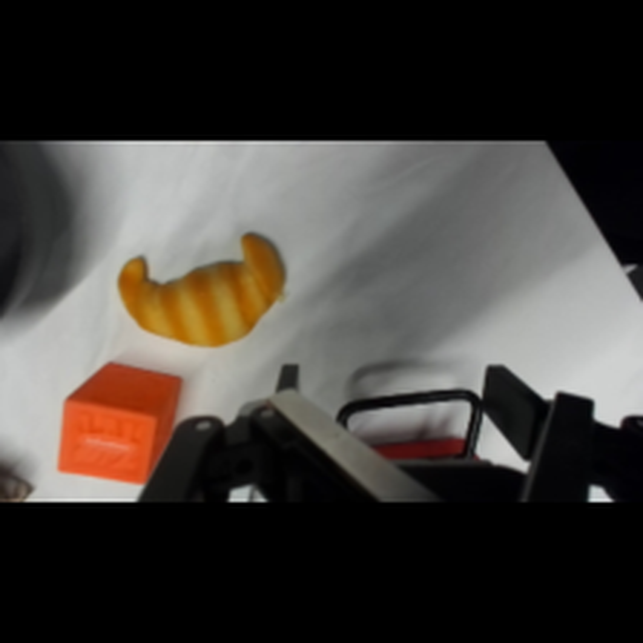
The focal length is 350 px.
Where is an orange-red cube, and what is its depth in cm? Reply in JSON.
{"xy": [121, 420], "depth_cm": 21.6}
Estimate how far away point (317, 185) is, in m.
0.226
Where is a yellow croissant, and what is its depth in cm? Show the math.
Position in the image: (205, 297)
Edge pixels: (126, 312), (283, 279)
Apparent size = √((283 - 126)² + (312 - 279)²) = 160 px
Physical size ≈ 10.6 cm
Distance from the camera = focal length × physical size / apparent size = 350 × 10.6 / 160 = 23.2 cm
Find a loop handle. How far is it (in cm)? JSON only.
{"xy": [417, 414], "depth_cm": 28.9}
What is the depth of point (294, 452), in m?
0.094
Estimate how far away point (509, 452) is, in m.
0.311
